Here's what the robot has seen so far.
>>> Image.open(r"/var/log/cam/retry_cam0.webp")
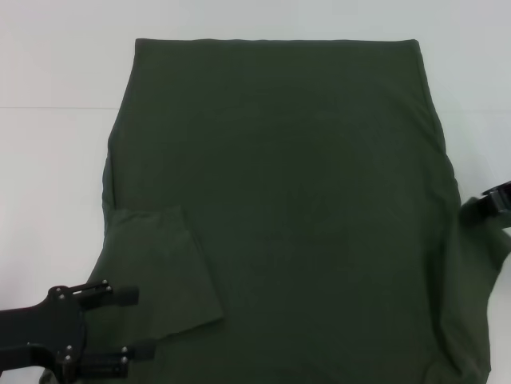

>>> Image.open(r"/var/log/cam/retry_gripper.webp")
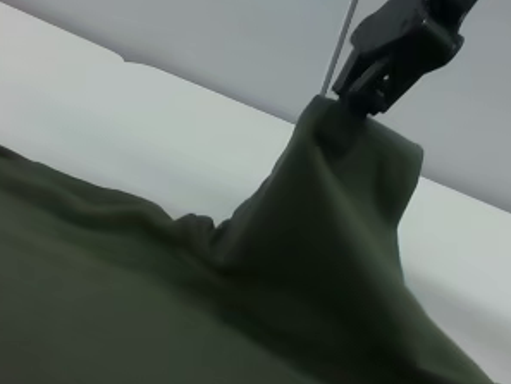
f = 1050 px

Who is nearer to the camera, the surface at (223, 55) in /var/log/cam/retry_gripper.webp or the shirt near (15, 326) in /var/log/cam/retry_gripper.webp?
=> The shirt near (15, 326) in /var/log/cam/retry_gripper.webp
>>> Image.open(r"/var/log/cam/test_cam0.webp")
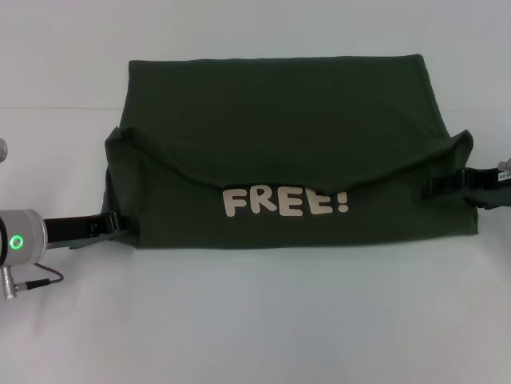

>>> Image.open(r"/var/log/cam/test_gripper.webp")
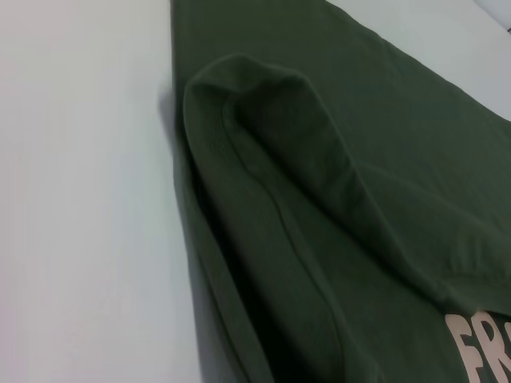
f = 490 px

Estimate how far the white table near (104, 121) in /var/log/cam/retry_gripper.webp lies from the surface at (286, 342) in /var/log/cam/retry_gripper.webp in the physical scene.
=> About 298 millimetres
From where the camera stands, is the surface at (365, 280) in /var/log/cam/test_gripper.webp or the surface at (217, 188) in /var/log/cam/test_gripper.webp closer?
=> The surface at (217, 188) in /var/log/cam/test_gripper.webp
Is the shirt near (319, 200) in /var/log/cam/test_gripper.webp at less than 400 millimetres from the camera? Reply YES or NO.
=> YES
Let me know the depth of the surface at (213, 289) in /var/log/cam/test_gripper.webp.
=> About 201 millimetres
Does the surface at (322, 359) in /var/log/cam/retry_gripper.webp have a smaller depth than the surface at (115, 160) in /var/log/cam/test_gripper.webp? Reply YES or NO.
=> NO
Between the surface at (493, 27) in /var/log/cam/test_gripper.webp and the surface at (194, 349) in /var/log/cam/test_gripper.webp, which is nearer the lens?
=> The surface at (194, 349) in /var/log/cam/test_gripper.webp
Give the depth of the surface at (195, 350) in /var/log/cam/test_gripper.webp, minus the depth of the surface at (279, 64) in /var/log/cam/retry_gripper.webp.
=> -733 millimetres
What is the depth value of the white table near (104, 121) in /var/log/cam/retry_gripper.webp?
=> About 775 millimetres
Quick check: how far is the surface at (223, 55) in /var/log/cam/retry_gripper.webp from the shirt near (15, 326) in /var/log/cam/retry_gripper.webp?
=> About 499 millimetres
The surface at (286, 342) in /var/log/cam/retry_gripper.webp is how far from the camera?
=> About 538 millimetres
